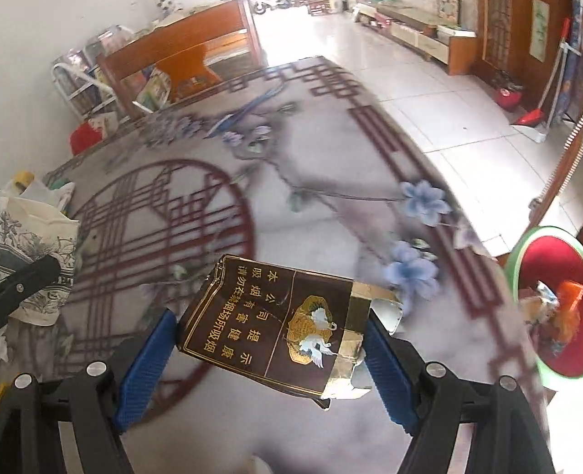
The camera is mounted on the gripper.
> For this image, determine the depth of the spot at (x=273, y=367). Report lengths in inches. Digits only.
3.9
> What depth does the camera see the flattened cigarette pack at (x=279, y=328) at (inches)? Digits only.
4.2
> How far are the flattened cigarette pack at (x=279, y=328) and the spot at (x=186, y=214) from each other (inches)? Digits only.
11.4
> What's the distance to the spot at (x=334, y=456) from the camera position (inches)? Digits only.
6.8
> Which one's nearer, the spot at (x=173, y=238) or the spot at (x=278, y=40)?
spot at (x=173, y=238)
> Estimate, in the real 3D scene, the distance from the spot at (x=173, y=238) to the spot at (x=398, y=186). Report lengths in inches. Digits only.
11.2
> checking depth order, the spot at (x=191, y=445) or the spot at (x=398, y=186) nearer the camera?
spot at (x=191, y=445)
